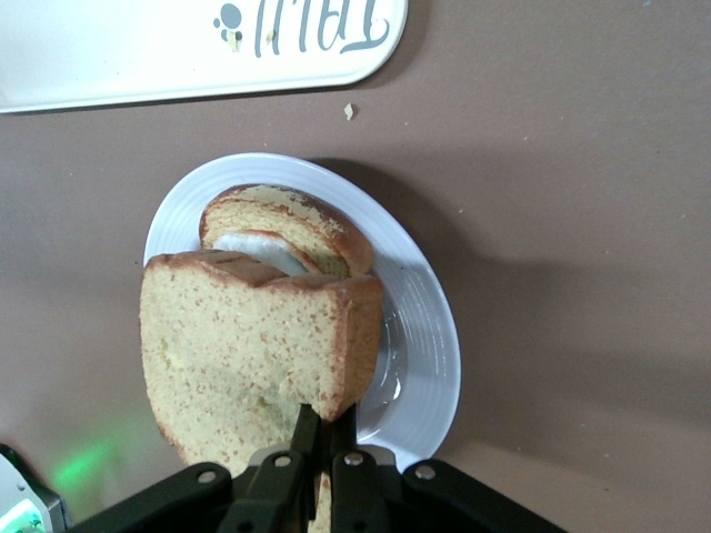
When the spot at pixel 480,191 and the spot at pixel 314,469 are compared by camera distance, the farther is the spot at pixel 480,191.
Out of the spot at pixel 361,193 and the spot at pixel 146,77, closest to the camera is the spot at pixel 361,193.
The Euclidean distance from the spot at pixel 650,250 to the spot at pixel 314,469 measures 171mm.
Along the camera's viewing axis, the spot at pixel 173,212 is 259mm out.
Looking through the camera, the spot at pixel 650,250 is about 191mm away.
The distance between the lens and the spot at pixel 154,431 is 411mm.
